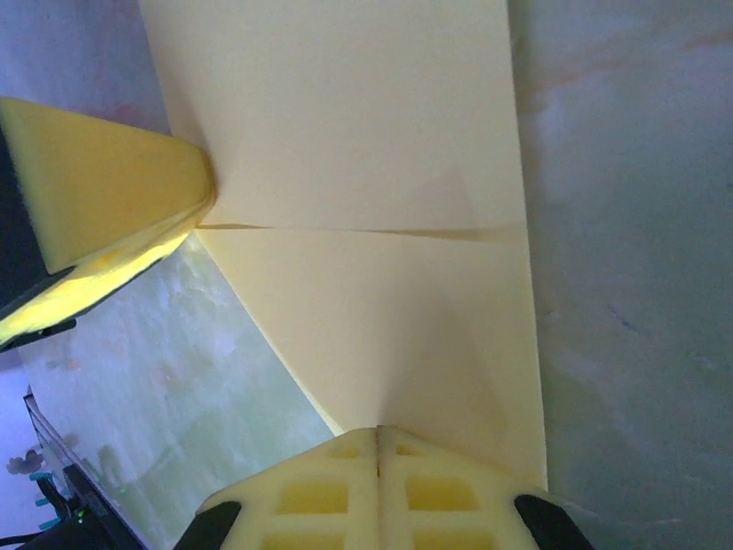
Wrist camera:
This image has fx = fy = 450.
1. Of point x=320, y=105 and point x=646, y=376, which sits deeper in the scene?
Point x=320, y=105
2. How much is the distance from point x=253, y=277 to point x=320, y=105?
About 4.9 cm
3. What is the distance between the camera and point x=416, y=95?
About 6.7 cm
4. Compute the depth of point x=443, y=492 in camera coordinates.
About 7.2 cm
